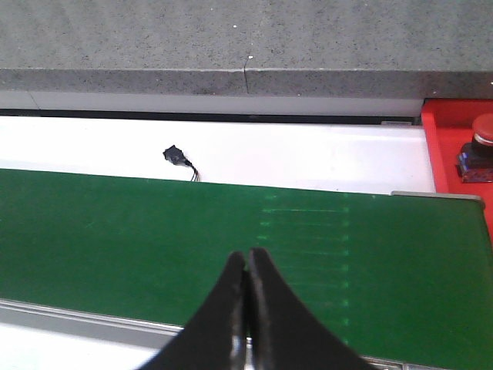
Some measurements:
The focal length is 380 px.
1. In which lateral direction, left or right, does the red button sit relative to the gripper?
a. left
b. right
b
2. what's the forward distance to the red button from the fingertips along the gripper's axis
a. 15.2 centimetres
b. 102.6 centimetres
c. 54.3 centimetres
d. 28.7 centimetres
d
